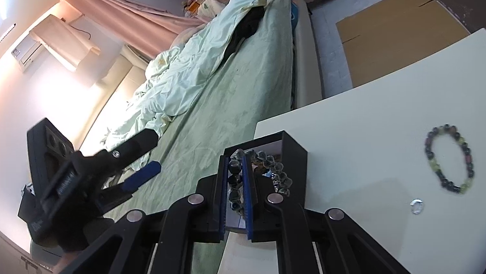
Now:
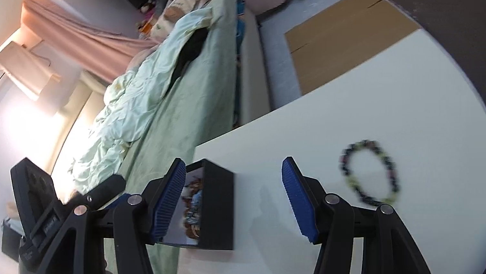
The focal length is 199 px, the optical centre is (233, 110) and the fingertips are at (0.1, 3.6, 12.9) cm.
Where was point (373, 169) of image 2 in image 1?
[453, 154]
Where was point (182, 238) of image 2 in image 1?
[236, 222]
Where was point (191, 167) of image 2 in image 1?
[262, 141]
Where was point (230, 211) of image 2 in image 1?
[303, 193]
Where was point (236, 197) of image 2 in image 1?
[308, 178]
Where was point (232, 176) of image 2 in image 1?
[306, 154]
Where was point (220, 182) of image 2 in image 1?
[296, 159]
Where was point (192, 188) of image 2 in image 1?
[258, 166]
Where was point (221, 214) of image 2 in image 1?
[296, 196]
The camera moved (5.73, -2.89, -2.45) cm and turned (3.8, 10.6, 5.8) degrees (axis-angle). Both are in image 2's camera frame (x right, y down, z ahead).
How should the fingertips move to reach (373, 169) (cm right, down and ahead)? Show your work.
Match in image 1: (453, 154)
Lens distortion: too large to triangulate
Depth by eye ~ 15.3 cm
Right of the camera ~ 13.8 cm
Down from the camera ~ 5.8 cm
From the fingertips = (right, down, depth) - fingertips = (13.8, 5.8, 15.3) - (0.1, 3.6, 12.9) = (13.7, 2.2, 2.4) cm
Would the fingertips close on that exact spot? no
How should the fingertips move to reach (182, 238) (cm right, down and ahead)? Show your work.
Match in image 1: (236, 222)
Lens distortion: too large to triangulate
Depth by eye ~ 25.8 cm
Right of the camera ~ -7.9 cm
Down from the camera ~ 20.2 cm
From the fingertips = (right, down, depth) - fingertips = (-7.9, 20.2, 25.8) - (0.1, 3.6, 12.9) = (-8.0, 16.6, 12.9) cm
Would the fingertips close on that exact spot? no
